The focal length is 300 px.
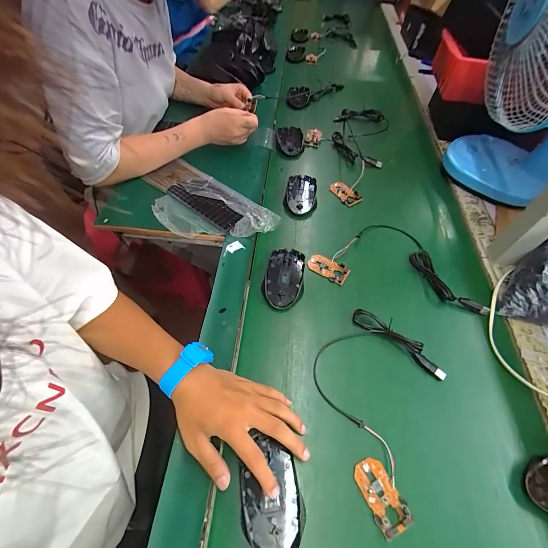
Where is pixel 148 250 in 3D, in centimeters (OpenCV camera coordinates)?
(-43.6, -8.3, 102.9)

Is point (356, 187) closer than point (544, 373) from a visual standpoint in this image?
No

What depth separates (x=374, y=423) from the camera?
0.37 meters

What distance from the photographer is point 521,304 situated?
0.45 meters

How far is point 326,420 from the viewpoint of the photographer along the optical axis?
0.37 metres

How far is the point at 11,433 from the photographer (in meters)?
0.25

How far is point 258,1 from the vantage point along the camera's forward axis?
119.3 centimetres

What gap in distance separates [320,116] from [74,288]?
2.394 ft

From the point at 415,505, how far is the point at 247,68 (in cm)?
105.4

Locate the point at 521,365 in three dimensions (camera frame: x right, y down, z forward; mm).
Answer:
(348, 129, 417)

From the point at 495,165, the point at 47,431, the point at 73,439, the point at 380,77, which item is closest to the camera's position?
the point at 47,431

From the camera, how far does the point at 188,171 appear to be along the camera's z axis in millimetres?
623

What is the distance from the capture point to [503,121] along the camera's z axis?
56.2 centimetres

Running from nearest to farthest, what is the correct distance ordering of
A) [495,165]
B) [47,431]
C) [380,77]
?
[47,431], [495,165], [380,77]

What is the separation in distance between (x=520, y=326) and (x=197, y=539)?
1.686ft

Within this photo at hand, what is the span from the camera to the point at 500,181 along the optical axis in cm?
60.6

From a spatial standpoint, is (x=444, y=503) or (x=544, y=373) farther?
(x=544, y=373)

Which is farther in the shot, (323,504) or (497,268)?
(497,268)

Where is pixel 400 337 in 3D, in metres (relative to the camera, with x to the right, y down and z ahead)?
(0.181, 0.091, 0.422)

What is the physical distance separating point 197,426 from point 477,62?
2.778 ft

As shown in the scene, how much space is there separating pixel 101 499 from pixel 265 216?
1.529ft

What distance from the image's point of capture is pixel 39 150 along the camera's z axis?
0.75 m
